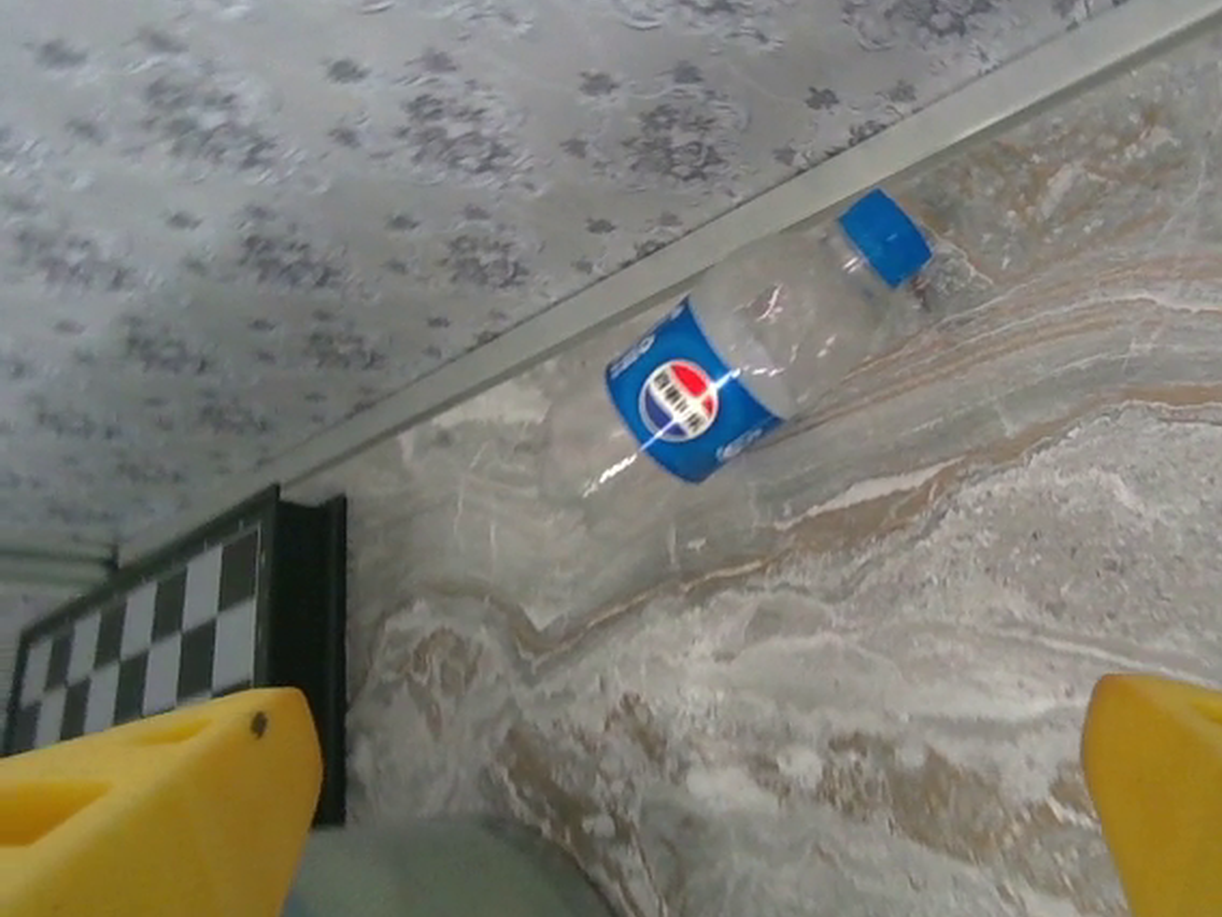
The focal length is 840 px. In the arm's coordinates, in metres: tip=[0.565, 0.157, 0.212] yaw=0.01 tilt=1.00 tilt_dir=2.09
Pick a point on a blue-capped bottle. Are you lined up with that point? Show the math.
Blue-capped bottle: at (741, 351)
Going straight down, the gripper lands at: (1107, 730)
Offset right in the image ≈ -0.075 m
Offset up in the image ≈ 0.115 m
Image right, in the arm's axes = (cos(yaw), sin(yaw)) = (cos(0.01), sin(0.01)) = (1.000, 0.010)
Image up, in the arm's axes = (-sin(yaw), cos(yaw)) = (-0.010, 1.000)
Move = offset right * image right + offset up * image up = -0.075 * (1.000, 0.010) + 0.115 * (-0.010, 1.000) = (-0.076, 0.114) m
Goal = tip + move = (0.565, 0.157) + (-0.076, 0.114) = (0.489, 0.271) m
Distance to move = sqrt((-0.076)^2 + 0.114^2) = 0.137 m
Lined up (within 0.02 m)? 0.137 >= 0.02, so no
